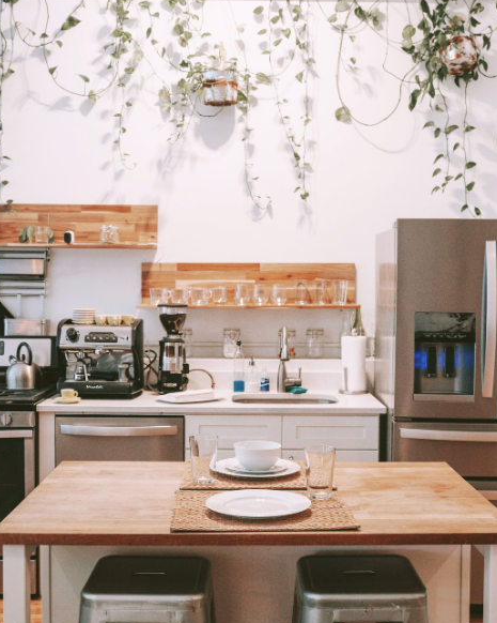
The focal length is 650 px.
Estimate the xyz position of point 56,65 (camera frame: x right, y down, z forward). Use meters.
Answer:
(-1.15, -1.47, 3.86)

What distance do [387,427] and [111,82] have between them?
254 cm

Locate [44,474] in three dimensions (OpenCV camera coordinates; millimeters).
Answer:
(-996, 795, 3170)

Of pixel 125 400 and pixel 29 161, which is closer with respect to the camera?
pixel 125 400

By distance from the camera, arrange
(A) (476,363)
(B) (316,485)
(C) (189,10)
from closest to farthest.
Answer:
(B) (316,485)
(A) (476,363)
(C) (189,10)

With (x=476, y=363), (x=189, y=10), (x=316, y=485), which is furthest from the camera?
(x=189, y=10)

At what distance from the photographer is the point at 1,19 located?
151 inches

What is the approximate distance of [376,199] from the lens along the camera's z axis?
3841 mm

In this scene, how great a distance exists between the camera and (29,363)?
353 cm

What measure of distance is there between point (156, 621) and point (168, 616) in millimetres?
34

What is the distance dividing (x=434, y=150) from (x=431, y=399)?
1.58 m

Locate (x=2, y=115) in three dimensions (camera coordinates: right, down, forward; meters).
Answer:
(-1.48, -1.18, 3.88)

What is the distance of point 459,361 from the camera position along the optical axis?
3113 mm

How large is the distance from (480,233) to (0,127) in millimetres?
2786

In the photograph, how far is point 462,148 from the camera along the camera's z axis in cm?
382

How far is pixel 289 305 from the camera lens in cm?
367

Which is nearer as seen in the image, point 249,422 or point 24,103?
point 249,422

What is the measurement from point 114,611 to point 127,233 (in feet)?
8.49

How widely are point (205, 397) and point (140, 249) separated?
42.4 inches

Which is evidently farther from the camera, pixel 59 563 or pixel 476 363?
pixel 476 363

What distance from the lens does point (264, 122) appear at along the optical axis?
384 centimetres

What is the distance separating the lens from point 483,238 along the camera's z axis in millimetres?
3017

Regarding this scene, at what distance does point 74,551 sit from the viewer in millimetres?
1837
